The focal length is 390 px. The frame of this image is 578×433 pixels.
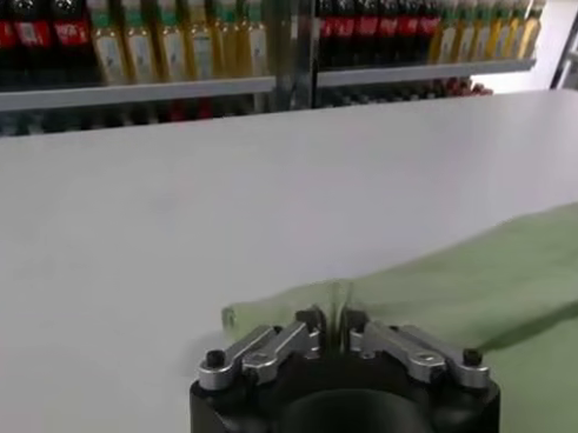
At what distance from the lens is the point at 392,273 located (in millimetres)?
318

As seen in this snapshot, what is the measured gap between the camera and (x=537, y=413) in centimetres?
21.7

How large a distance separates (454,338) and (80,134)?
533 millimetres

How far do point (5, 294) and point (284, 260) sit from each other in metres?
0.219

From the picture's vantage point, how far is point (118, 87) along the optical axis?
37.67 inches

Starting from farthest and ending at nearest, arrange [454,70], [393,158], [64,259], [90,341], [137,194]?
1. [454,70]
2. [393,158]
3. [137,194]
4. [64,259]
5. [90,341]

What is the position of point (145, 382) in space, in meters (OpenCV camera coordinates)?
(-0.090, 0.105, 0.247)

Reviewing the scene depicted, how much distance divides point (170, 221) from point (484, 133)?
50.3cm

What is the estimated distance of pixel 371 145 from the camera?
555 millimetres

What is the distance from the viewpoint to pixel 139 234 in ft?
1.222

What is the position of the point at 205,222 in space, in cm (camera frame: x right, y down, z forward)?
(-8.2, 0.7, 39.0)

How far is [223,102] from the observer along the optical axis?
123.5 centimetres

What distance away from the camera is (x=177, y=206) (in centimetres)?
41.4

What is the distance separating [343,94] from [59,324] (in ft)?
4.047

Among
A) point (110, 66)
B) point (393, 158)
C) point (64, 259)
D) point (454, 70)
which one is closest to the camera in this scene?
point (64, 259)

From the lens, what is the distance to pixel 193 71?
102.0 centimetres

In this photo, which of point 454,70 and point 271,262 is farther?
point 454,70

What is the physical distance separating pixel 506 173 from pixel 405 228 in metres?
0.211

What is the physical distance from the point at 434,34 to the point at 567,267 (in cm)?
111.1

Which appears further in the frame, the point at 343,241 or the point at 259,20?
the point at 259,20

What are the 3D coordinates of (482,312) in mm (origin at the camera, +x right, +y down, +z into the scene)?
(135, 67, 264)

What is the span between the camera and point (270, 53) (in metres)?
1.049

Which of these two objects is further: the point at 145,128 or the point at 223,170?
the point at 145,128
